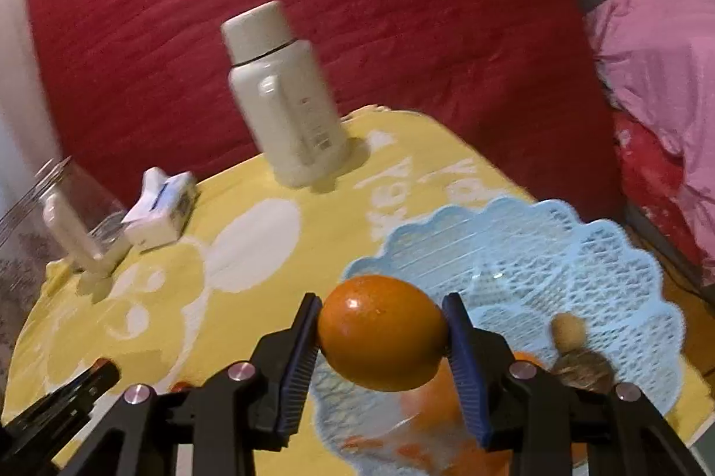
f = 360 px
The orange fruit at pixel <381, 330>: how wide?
1.6 inches

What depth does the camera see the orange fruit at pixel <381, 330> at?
3.9 inches

